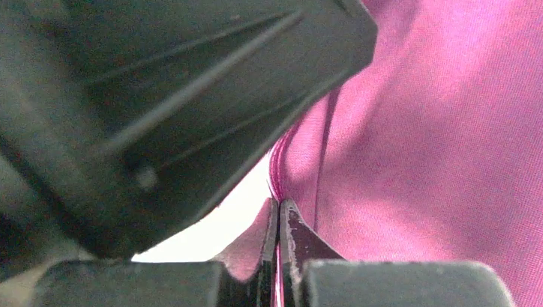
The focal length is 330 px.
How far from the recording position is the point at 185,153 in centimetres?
6.5

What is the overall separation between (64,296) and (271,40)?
5.2cm

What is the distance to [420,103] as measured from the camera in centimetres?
11.7

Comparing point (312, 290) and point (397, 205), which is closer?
point (312, 290)

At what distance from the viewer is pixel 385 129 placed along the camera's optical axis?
0.127 m

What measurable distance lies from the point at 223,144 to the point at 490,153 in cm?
9.0

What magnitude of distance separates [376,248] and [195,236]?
131 millimetres

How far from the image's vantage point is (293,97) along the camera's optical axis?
0.077 metres

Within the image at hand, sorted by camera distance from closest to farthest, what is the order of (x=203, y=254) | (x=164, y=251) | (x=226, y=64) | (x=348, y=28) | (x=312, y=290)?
(x=312, y=290)
(x=226, y=64)
(x=348, y=28)
(x=203, y=254)
(x=164, y=251)

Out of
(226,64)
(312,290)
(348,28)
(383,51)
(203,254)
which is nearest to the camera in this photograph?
(312,290)

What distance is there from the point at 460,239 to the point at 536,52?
65 mm

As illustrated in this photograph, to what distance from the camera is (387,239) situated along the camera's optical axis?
0.134m

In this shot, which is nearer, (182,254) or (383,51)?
(383,51)

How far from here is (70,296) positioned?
0.032 meters

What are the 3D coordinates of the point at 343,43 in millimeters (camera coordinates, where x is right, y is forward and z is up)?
(17, 78, 26)

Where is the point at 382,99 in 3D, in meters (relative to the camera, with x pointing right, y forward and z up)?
(0.043, 0.126, 0.021)

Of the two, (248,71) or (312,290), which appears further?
(248,71)

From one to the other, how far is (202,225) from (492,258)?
0.538ft

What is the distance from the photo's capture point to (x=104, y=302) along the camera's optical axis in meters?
0.032

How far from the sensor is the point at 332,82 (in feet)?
0.275

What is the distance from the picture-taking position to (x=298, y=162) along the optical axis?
0.154 m

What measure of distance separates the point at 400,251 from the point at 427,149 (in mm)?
44

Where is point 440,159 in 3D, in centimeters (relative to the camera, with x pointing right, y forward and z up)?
(6.1, 11.4, -0.2)
